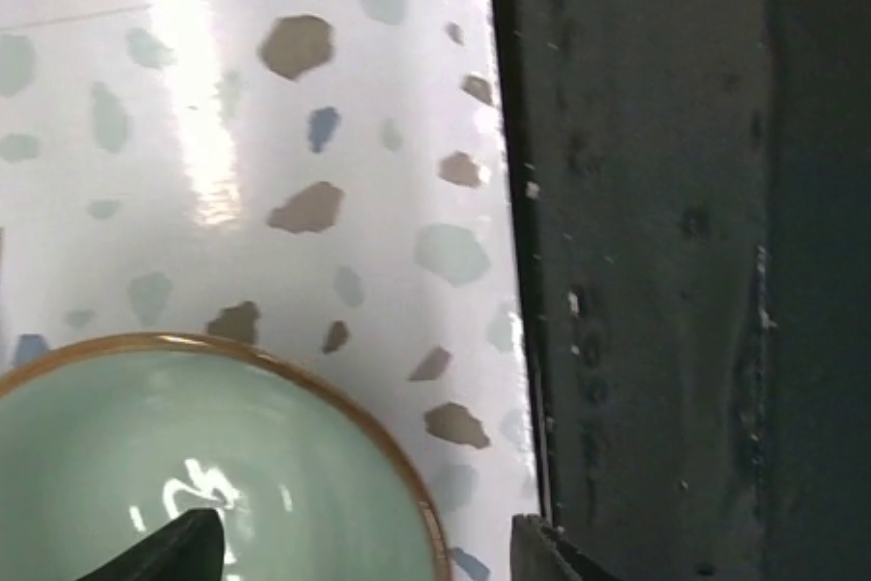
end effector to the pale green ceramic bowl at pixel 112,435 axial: 3cm.
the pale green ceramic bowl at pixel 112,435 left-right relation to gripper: Left.
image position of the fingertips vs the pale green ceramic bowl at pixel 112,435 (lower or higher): Lower.
